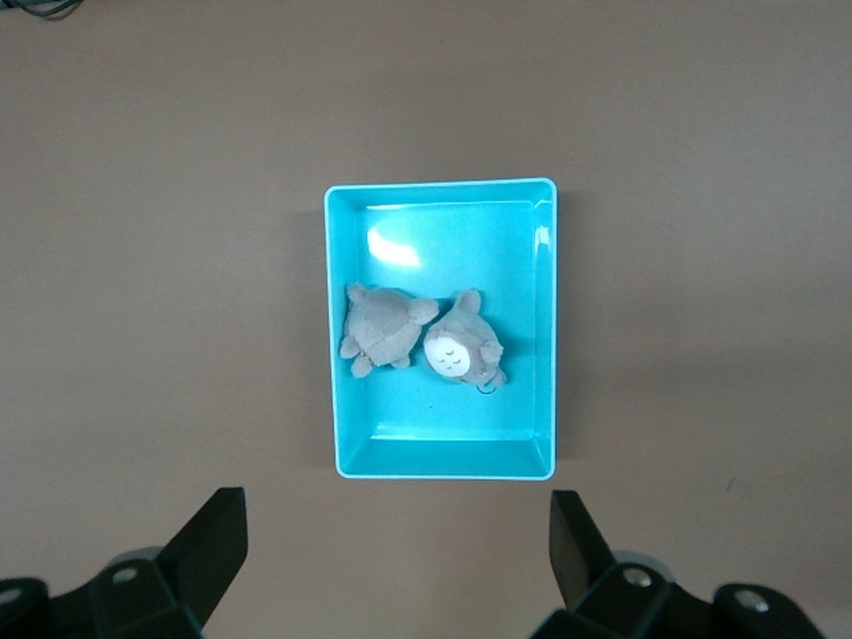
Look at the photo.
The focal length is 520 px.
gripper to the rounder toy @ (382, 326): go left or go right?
left
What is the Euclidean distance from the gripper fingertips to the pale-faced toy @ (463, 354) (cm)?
41.7
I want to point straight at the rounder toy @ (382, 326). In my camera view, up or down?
up
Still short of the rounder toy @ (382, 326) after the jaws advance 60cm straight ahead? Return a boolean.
False
